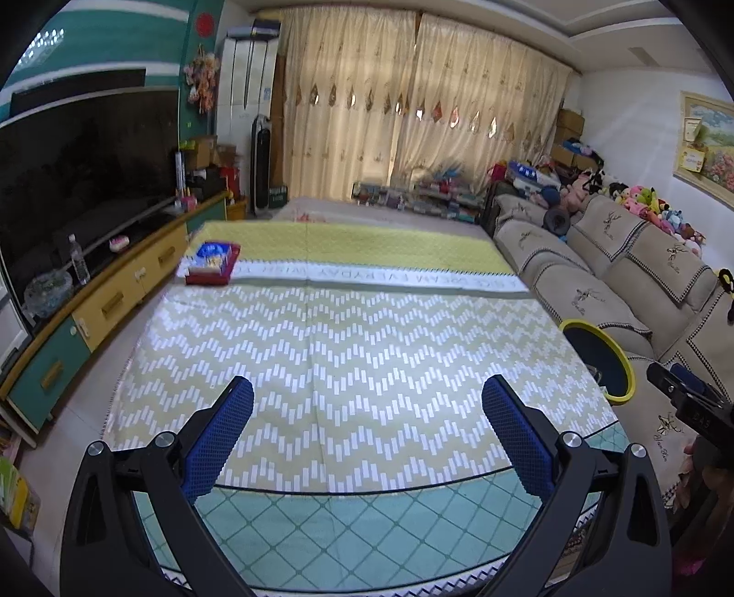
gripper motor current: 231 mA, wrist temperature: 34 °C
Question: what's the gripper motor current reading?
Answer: 231 mA

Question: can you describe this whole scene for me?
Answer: it's a living room with a big patterned cloth spread over a surface in the middle, and an open gripper in front of it. there's a large tv on a wooden and green cabinet to the left, and a beige sofa topped with stuffed toys to the right. long cream curtains hang across the back.

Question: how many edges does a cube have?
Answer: 12 edges

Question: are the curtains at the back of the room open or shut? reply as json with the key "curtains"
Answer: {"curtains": "shut"}

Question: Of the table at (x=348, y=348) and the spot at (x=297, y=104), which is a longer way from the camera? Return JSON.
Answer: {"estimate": "spot at (x=297, y=104)"}

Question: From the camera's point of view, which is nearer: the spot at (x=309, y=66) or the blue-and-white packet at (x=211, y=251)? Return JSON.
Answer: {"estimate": "blue-and-white packet at (x=211, y=251)"}

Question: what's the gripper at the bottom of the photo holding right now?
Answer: it isn't holding anything, there's just a gap between its two jaws.

